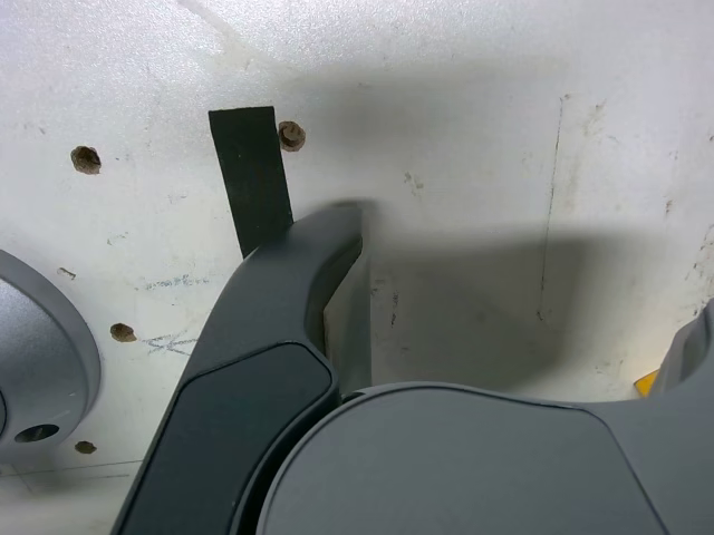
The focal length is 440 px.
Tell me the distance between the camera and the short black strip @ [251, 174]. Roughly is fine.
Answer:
Its depth is about 14 cm.
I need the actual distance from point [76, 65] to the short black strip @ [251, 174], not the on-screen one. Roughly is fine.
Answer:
They're about 6 cm apart.
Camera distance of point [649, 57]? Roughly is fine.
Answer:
Depth: 13 cm.
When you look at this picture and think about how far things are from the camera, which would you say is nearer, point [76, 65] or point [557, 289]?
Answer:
Point [76, 65] sits closer.
